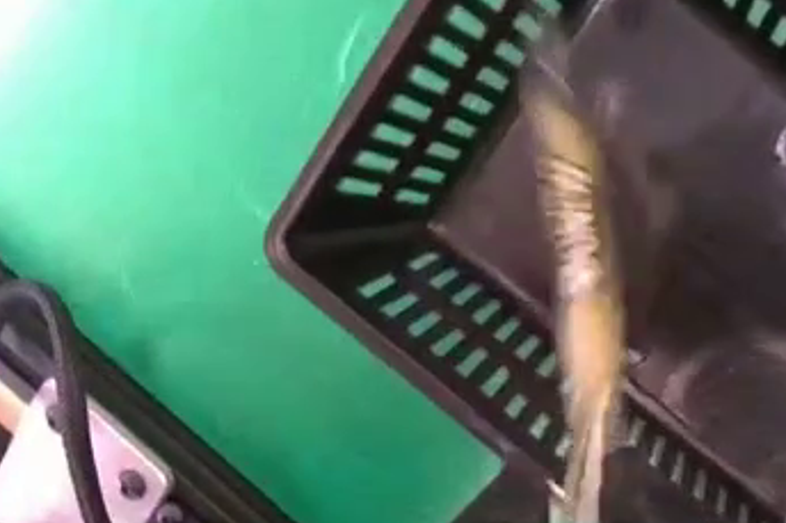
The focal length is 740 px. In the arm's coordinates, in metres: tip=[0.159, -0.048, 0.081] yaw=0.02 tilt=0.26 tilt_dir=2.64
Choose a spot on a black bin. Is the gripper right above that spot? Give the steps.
Black bin: at (730, 279)
Spot straight below the gripper: (619, 361)
Offset right in the image ≈ 0.025 m
Offset up in the image ≈ 0.021 m
Image right, in the arm's axes = (cos(yaw), sin(yaw)) = (cos(0.02), sin(0.02)) = (1.000, 0.020)
Image up, in the arm's axes = (-sin(yaw), cos(yaw)) = (-0.020, 1.000)
Move = offset right * image right + offset up * image up = 0.025 * (1.000, 0.020) + 0.021 * (-0.020, 1.000) = (0.025, 0.022) m
New position = tip + move = (0.159, -0.048) + (0.025, 0.022) = (0.184, -0.026) m
Distance to move = sqrt(0.025^2 + 0.022^2) = 0.033 m
Lined up (within 0.02 m)? 0.033 >= 0.02, so no
